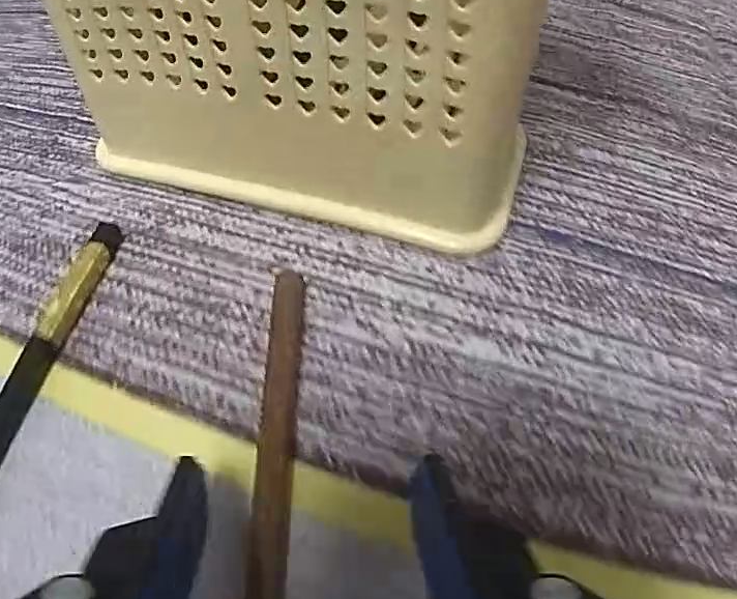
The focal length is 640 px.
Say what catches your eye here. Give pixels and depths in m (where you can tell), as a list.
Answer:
- brown chopstick (272, 473): 0.135 m
- gold band (77, 290)

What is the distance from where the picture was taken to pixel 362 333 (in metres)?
0.156

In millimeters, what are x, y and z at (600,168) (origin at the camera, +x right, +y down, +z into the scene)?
(75, -42, 193)

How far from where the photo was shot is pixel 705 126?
208 mm

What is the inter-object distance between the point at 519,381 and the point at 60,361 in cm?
11.5

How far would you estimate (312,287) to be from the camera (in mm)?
165

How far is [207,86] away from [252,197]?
0.121 ft

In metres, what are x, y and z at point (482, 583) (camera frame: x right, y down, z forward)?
(0.016, 0.039, 0.081)

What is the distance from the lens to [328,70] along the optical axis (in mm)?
139

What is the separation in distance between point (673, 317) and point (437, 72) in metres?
0.090

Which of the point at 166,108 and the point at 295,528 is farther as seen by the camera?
the point at 166,108

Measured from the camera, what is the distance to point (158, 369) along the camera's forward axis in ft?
0.492

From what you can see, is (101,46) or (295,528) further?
(101,46)

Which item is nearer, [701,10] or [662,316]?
[662,316]

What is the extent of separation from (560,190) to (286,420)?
0.108 m

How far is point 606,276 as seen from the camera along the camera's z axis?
16.8 centimetres

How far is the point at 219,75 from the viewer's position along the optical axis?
5.94 inches

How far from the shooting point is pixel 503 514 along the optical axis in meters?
0.129
